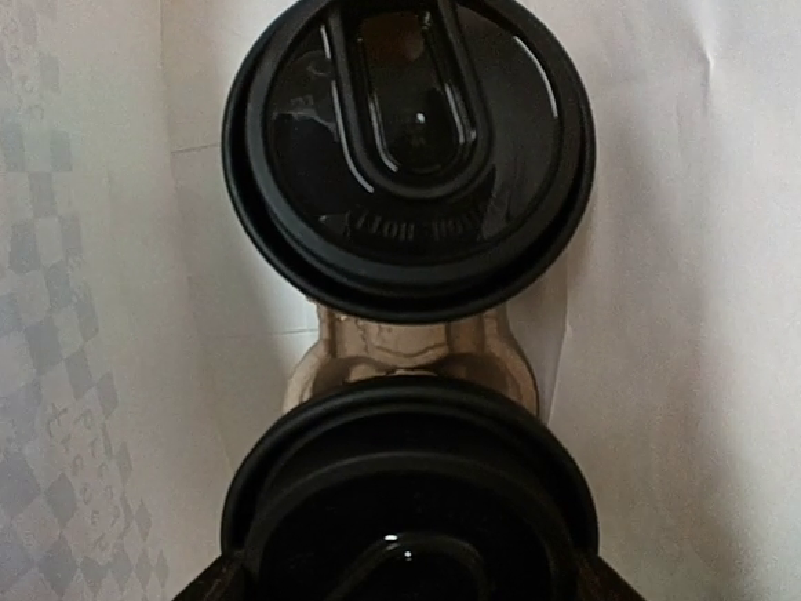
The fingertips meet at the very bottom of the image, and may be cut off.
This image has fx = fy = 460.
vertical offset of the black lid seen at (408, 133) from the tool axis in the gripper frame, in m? 0.088 meters up
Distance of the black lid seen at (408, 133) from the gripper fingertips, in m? 0.094 meters
